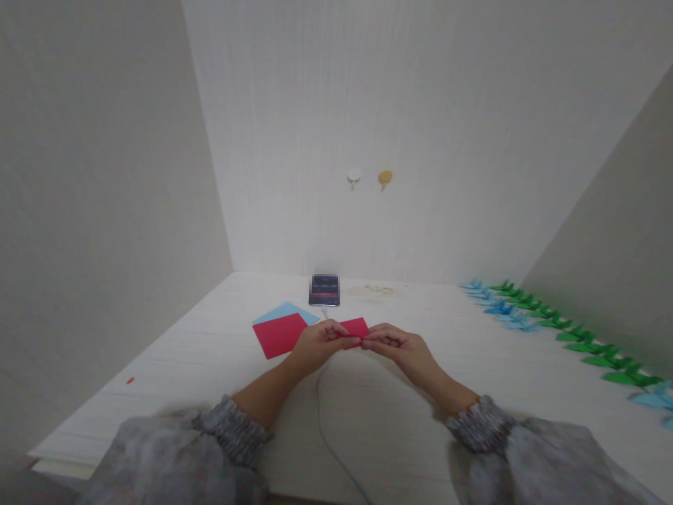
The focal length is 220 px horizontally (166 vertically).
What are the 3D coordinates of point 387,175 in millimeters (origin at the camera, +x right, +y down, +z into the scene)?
(113, -232, 507)

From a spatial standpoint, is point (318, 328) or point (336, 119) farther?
point (336, 119)

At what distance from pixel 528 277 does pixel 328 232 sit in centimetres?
58.2

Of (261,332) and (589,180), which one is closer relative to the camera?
(261,332)

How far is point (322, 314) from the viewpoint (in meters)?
0.49

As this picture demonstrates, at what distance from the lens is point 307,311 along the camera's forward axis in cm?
49.7

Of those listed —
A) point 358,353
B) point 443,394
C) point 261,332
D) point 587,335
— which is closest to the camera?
point 443,394

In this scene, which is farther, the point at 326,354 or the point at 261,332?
the point at 261,332

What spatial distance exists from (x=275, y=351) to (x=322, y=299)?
193 millimetres

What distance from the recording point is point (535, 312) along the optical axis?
571 mm

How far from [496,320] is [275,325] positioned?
1.632 ft

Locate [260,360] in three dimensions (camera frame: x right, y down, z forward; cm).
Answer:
(-13.0, 24.3, 36.3)

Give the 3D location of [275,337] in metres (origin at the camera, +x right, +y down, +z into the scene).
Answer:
(-0.120, 0.218, 0.416)

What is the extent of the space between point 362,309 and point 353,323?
182mm

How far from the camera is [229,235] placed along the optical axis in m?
0.60

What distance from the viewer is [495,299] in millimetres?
597

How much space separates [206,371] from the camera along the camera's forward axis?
1.077 feet

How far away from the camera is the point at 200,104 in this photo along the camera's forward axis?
42.9 centimetres

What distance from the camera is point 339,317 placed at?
494 mm

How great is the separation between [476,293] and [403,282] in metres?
0.19

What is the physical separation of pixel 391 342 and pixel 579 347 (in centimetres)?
41.3

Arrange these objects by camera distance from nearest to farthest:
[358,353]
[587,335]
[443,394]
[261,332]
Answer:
1. [443,394]
2. [358,353]
3. [261,332]
4. [587,335]

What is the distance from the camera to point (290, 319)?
0.47 meters
